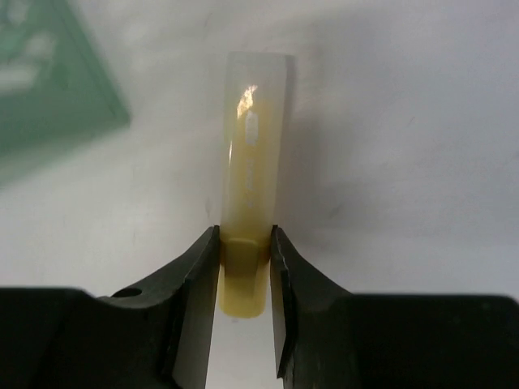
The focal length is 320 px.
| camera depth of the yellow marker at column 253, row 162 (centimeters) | 13 |
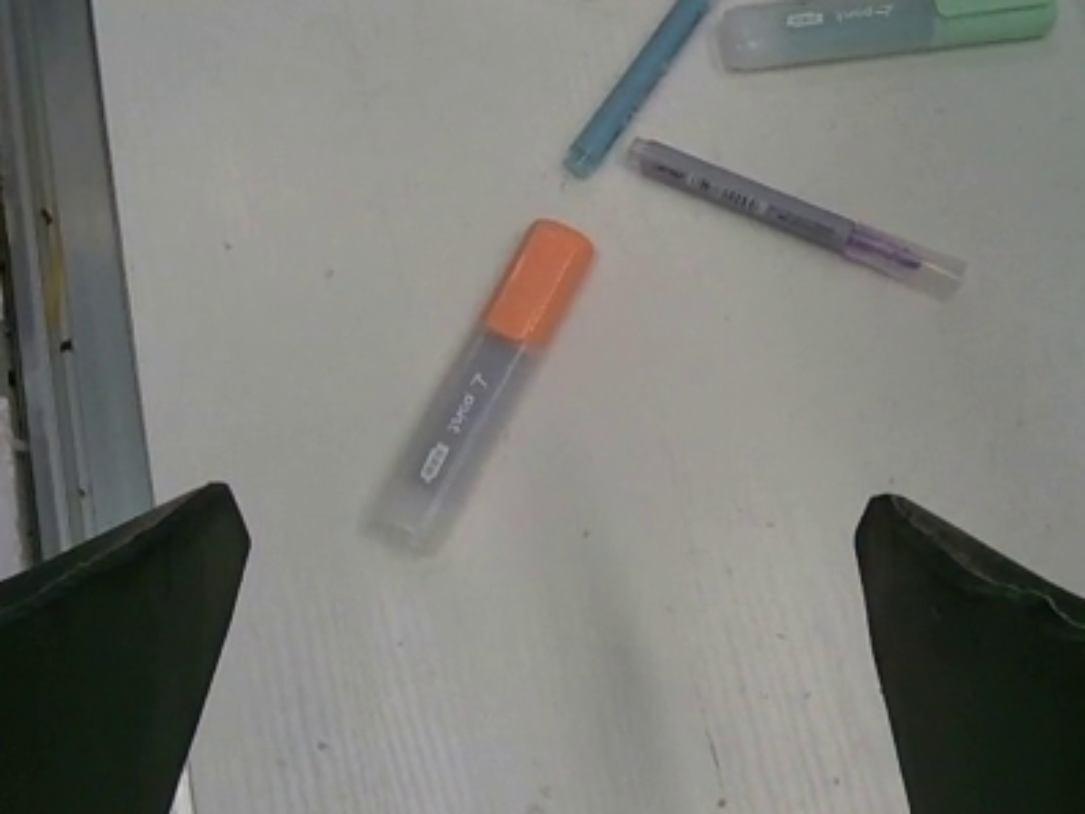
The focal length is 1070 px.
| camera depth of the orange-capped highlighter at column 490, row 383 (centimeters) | 34 |
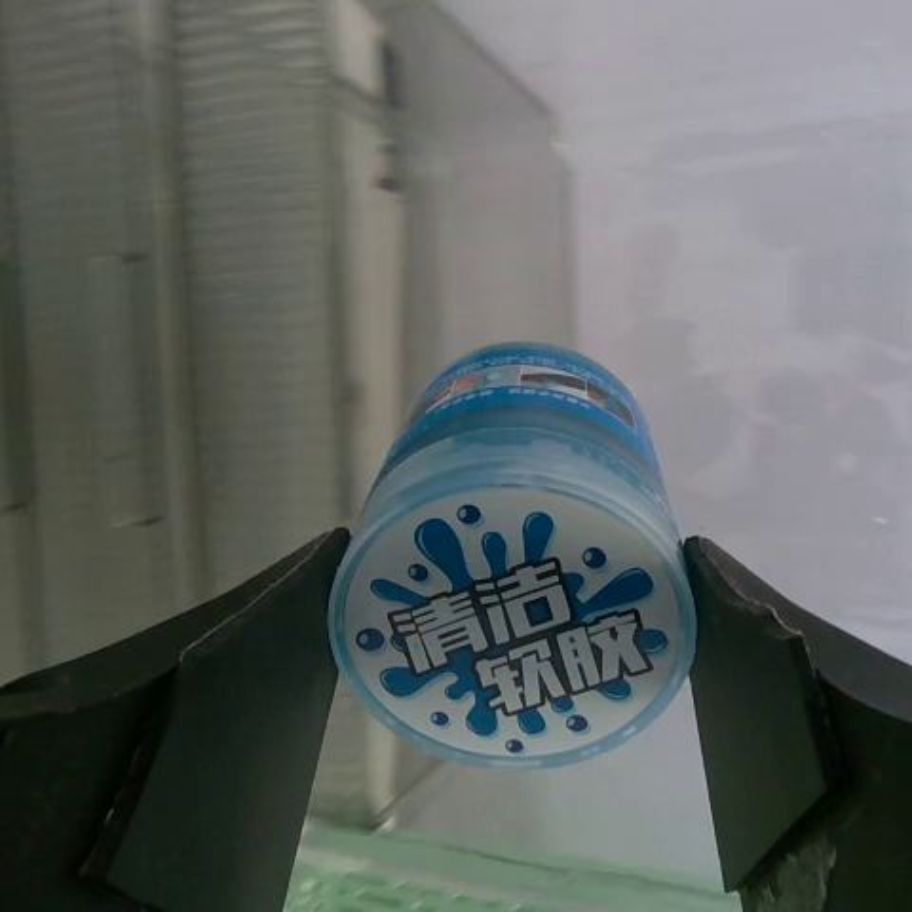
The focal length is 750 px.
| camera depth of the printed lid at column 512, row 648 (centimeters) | 13 |
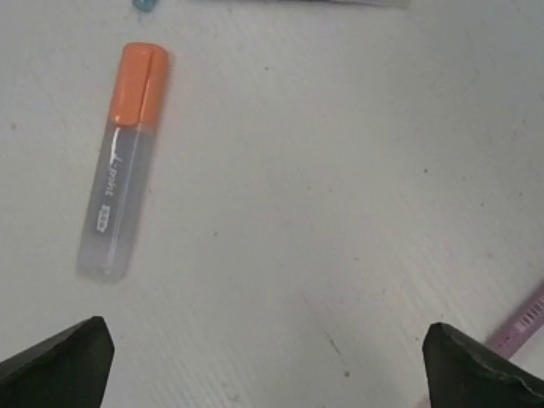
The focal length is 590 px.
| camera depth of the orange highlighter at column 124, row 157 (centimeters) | 28 |
